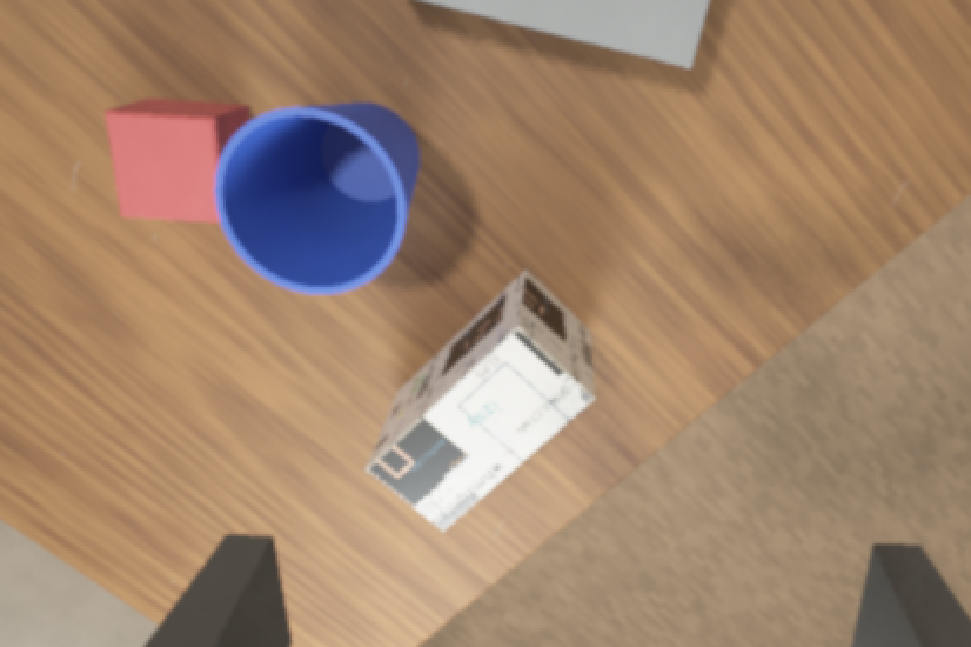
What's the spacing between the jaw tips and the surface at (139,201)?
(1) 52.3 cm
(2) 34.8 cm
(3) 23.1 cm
(2) 34.8 cm
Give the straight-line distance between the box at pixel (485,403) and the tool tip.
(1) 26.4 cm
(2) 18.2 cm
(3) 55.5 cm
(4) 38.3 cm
(1) 26.4 cm
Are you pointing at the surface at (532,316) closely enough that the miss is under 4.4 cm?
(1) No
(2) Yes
(1) No
